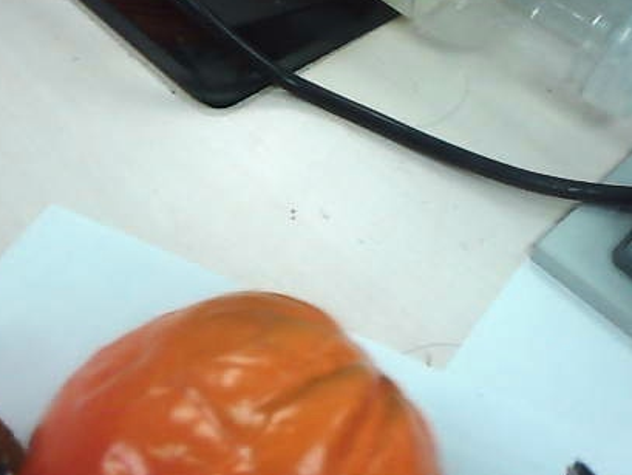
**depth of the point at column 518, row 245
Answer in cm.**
Roughly 22.7 centimeters

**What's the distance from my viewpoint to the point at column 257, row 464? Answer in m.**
Roughly 0.085 meters

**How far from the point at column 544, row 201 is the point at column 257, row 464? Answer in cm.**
Roughly 18.0 centimeters

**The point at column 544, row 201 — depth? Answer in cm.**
Roughly 23.9 centimeters

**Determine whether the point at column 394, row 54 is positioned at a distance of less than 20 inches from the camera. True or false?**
True

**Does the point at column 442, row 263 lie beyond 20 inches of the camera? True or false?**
False

